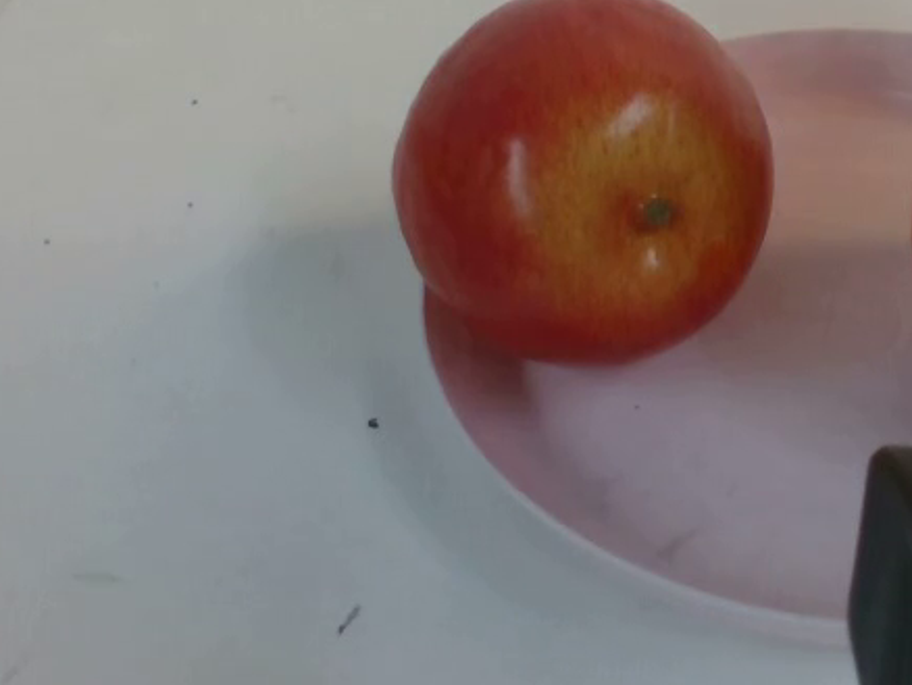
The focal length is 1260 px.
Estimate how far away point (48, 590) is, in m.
0.27
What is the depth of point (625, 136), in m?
0.22
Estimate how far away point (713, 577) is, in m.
0.25
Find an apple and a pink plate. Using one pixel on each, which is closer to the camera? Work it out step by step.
Apple: at (584, 159), depth ≈ 22.3 cm
Pink plate: at (708, 461), depth ≈ 26.9 cm
Depths: 22.3 < 26.9
Closer to the camera: apple
